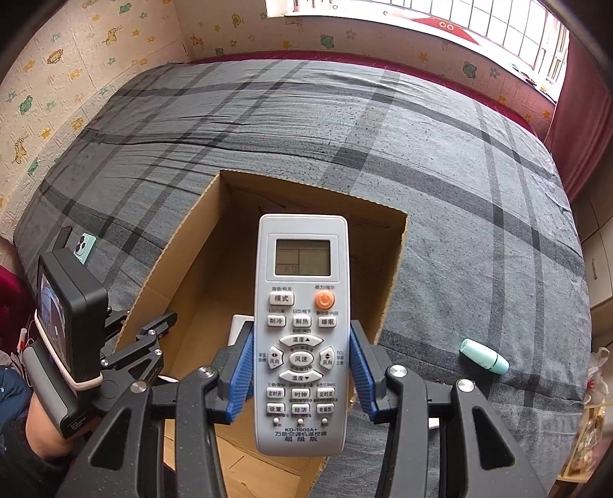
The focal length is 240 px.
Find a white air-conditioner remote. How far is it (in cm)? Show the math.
Pixel: (303, 332)
Edges: (254, 335), (349, 335)
Apparent size = 349 - 254 = 95 px
Physical size ~ 4.5 cm
Depth = focal length * physical size / apparent size = 240 * 4.5 / 95 = 11.4 cm
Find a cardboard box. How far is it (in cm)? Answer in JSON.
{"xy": [184, 260], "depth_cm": 23.5}
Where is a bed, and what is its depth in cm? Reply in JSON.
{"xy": [459, 230], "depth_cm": 31.9}
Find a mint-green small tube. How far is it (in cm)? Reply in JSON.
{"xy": [485, 356], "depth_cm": 21.9}
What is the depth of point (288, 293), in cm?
11.0
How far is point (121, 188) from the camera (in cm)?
42.3
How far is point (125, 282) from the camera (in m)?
0.318
